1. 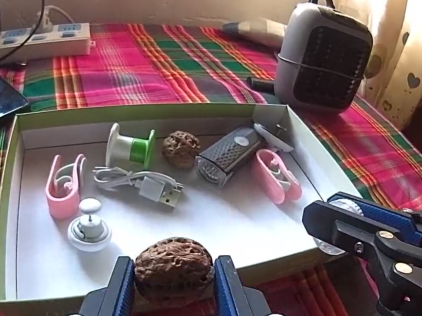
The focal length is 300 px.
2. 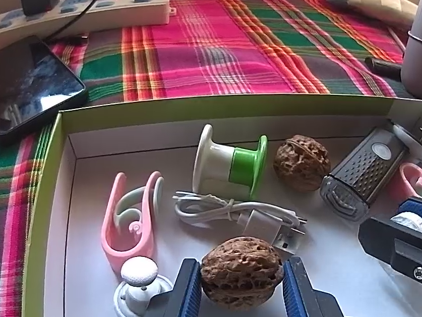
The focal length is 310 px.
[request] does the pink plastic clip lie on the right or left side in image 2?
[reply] Left
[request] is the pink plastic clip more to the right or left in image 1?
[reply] Right
